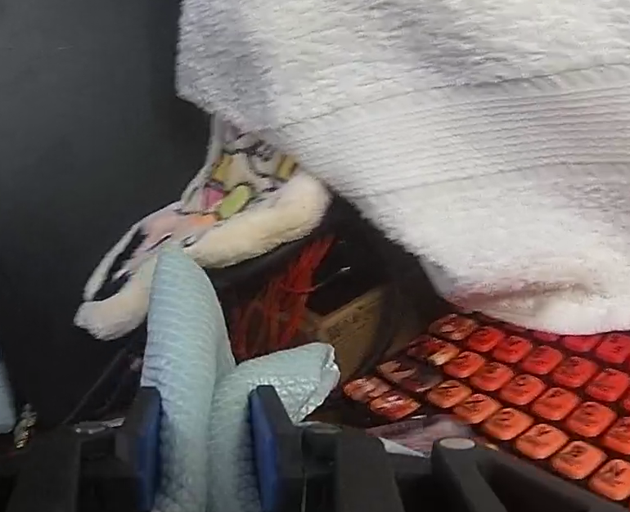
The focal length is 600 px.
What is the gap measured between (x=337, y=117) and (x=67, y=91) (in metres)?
0.198

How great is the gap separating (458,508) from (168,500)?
0.168ft

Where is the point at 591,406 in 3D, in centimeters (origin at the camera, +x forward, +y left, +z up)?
(21.0, -10.7, -5.6)

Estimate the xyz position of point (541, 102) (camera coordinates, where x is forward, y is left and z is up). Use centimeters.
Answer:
(22.7, -9.2, 6.0)

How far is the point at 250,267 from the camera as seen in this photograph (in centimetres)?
28.3

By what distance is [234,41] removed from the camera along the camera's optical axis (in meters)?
0.281

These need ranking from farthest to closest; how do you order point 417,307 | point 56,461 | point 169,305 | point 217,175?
point 217,175, point 417,307, point 169,305, point 56,461

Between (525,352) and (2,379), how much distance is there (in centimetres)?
34.2

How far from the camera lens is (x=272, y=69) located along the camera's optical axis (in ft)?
0.900

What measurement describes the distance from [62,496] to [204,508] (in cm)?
4.0

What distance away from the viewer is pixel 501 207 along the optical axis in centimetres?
25.5

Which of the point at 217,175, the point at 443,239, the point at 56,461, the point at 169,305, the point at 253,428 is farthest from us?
the point at 217,175

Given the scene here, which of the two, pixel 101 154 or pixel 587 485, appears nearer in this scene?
pixel 587 485

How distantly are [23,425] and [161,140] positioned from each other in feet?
0.751

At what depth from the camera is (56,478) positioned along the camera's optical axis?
0.072 metres

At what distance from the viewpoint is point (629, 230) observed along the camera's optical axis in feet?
0.783

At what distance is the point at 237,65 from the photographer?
28.8 cm

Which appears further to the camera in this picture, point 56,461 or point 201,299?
point 201,299

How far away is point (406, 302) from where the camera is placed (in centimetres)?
32.1

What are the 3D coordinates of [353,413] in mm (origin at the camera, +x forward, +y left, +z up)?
(275, -19, -72)

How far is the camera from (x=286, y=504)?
0.299 feet

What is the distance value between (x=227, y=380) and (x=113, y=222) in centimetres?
27.9

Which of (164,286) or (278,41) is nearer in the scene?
(164,286)
